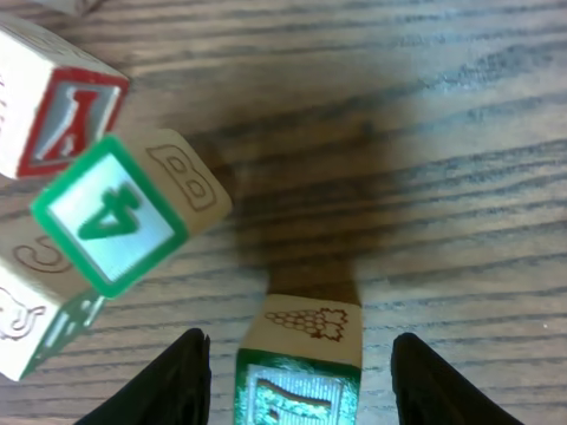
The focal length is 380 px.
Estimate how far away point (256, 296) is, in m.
0.120
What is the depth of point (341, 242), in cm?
11.2
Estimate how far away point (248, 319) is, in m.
0.122
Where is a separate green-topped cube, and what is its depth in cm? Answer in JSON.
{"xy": [118, 214], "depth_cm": 8.6}
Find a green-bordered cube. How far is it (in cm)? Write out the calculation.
Pixel: (299, 353)
Edges: (236, 359), (360, 363)
Size in the image = sqrt((360 - 236)**2 + (363 - 359)**2) = 124 px
Actual size ~ 2.9 cm
Depth = focal length * actual size / size in the image = 380 * 2.9 / 124 = 8.9 cm
